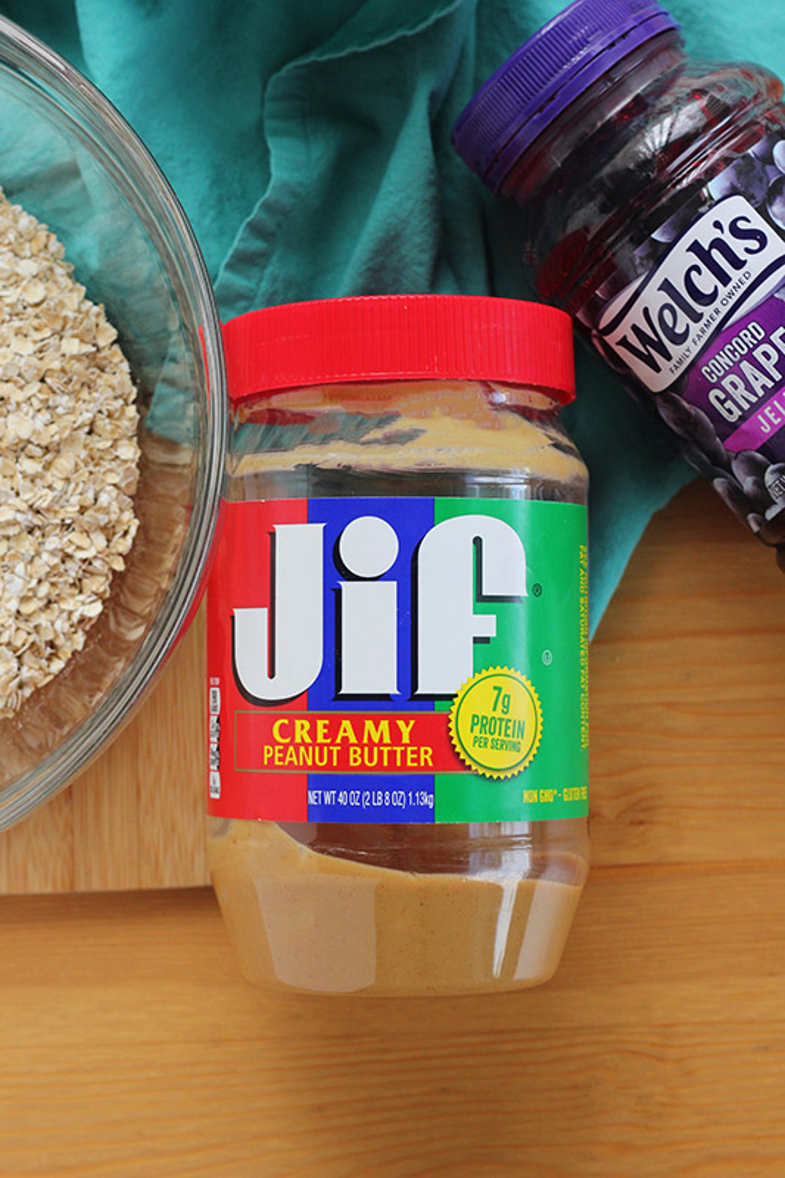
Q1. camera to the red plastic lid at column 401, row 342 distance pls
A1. 44.9 centimetres.

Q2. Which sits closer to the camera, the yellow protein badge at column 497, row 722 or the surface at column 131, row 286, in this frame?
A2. the yellow protein badge at column 497, row 722

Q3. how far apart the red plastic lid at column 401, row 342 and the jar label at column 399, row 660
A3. 8.5 centimetres or so.

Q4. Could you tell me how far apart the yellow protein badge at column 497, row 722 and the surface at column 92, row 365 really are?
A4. It comes to 16.6 centimetres.

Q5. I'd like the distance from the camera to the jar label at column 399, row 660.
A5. 44.5 centimetres or so.

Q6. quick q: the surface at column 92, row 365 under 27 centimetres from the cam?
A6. No.

